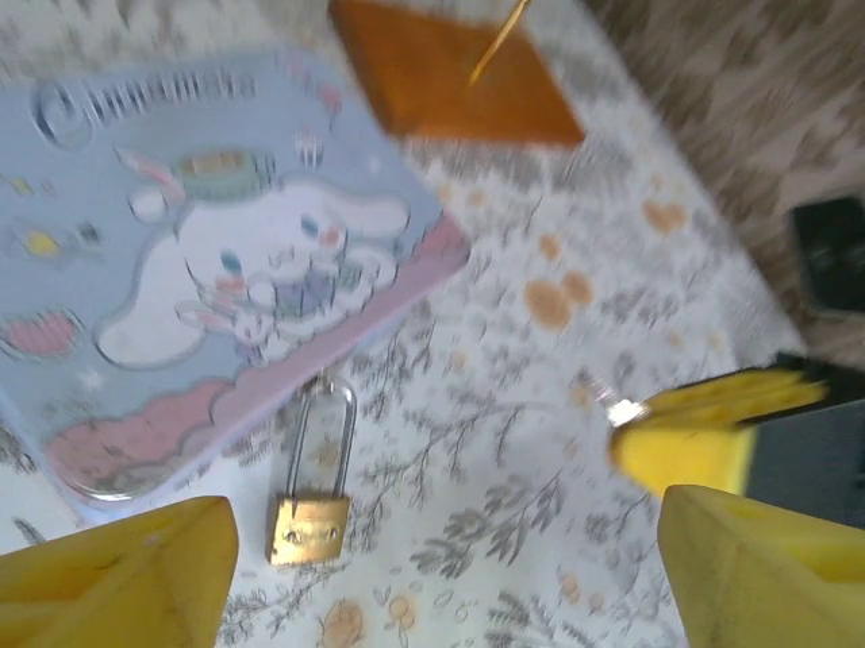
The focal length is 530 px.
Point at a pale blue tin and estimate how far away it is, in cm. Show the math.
Pixel: (204, 299)
Edges: (46, 80), (287, 397)
Size in pixels = √((287 − 46)² + (397 − 80)²) = 398 px
True size ≈ 12.8 cm
Depth = focal length × true size / size in pixels = 530 × 12.8 / 398 = 17.0 cm
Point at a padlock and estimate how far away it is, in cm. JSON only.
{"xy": [314, 473], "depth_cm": 23.4}
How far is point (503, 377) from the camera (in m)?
0.32
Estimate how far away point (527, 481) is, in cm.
29.2
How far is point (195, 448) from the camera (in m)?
0.14
